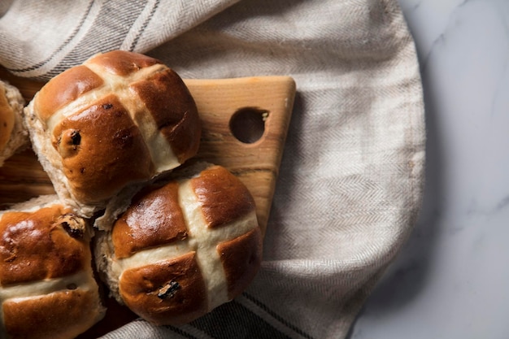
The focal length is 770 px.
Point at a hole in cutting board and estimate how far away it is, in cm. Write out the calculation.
Pixel: (248, 124)
Opposite edges: (235, 136), (266, 110)
Apparent span = √((266 - 235)² + (136 - 110)²) = 40 px
Actual span ≈ 2.0 cm
Depth = focal length · actual span / apparent span = 770 · 2.0 / 40 = 38.5 cm
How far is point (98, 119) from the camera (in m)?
0.316
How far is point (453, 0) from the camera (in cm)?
39.9
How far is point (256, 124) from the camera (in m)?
0.378
